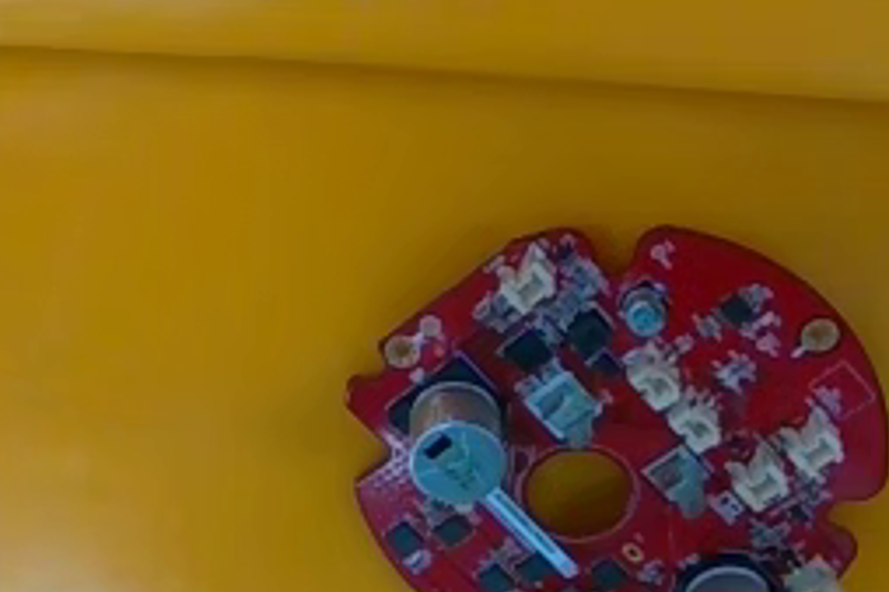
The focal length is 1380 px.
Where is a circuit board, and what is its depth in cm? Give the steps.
Pixel: (726, 401)
Opposite edges: (377, 533), (863, 354)
Apparent size = √((863 − 377)² + (533 − 354)²) = 518 px
True size ≈ 9.0 cm
Depth = focal length × true size / apparent size = 1380 × 9.0 / 518 = 24.0 cm
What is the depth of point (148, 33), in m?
0.159
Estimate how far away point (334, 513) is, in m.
0.257
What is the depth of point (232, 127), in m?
0.229
